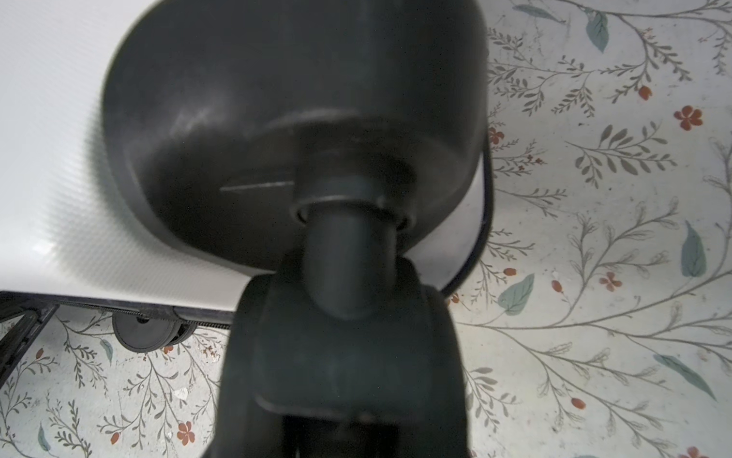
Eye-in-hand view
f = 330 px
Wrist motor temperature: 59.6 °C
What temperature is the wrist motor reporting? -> The wrist motor is reporting 59.6 °C.
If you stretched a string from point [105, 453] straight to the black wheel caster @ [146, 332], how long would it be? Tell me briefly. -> Roughly 12.7 cm in a straight line.
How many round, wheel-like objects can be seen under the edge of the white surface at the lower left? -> One
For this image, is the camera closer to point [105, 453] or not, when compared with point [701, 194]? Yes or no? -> no
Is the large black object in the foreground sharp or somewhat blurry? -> Somewhat blurry
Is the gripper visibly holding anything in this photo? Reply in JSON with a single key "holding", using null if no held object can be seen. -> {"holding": null}
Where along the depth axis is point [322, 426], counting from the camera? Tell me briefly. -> The depth is 6.5 cm.
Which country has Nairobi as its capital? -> Nairobi is the capital of Kenya.
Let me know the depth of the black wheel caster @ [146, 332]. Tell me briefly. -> The black wheel caster @ [146, 332] sits about 26.7 cm away.
